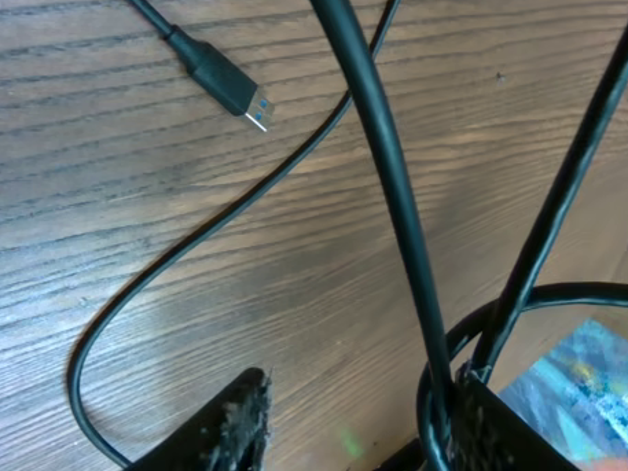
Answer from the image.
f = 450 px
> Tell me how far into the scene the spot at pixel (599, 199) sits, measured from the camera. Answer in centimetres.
49.8 centimetres
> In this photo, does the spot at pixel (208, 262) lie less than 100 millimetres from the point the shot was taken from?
no
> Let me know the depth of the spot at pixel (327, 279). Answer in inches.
10.6 inches
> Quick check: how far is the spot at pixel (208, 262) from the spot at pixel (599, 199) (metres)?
0.486 metres
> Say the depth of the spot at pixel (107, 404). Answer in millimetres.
218 millimetres
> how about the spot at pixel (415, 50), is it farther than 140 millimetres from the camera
yes
